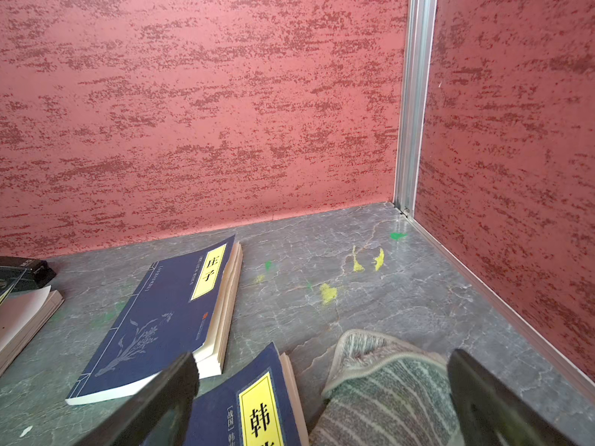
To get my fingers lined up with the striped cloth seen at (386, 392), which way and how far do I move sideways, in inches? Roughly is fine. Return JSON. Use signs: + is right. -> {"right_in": 2}
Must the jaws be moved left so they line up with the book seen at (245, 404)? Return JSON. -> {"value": true}
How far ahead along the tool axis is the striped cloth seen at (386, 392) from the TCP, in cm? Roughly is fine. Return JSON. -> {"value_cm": 7}
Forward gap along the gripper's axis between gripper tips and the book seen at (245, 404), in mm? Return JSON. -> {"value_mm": 52}
